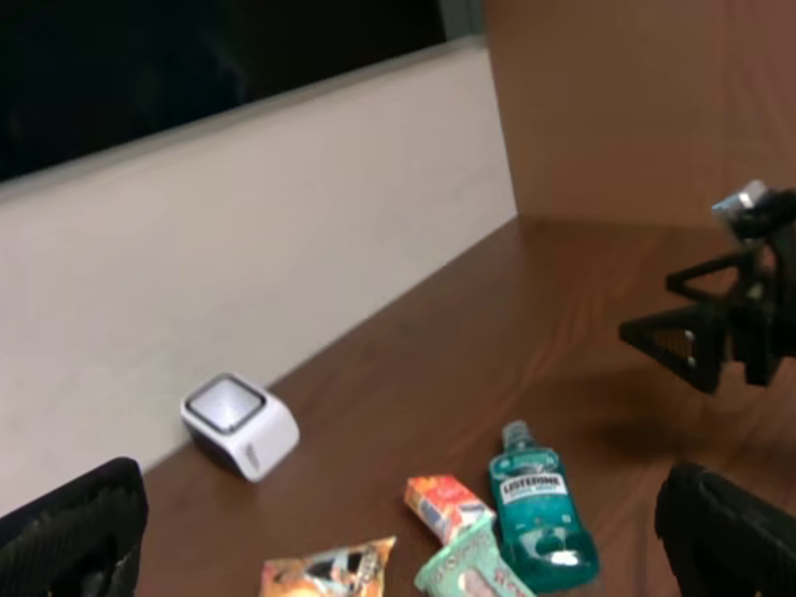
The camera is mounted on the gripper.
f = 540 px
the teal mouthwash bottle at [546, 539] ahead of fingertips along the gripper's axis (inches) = 9.2
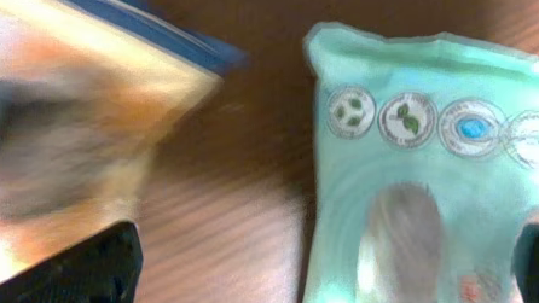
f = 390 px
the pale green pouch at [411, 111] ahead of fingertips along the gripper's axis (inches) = 1.0
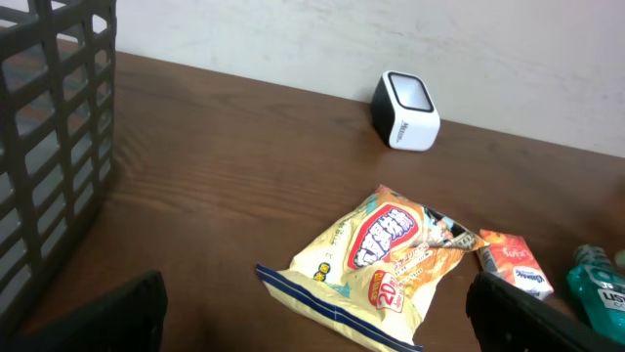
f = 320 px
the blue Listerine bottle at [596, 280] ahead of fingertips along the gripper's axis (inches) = 6.8
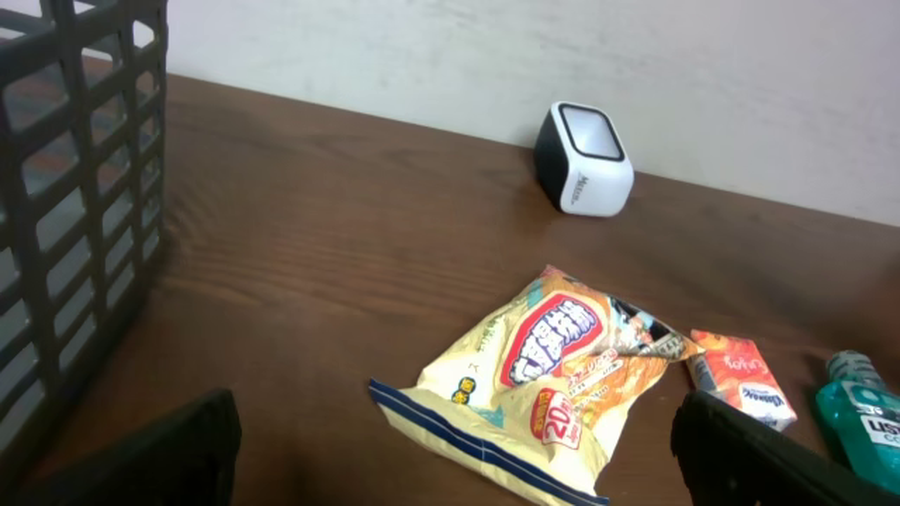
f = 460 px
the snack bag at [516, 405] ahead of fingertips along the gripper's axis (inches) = 4.7
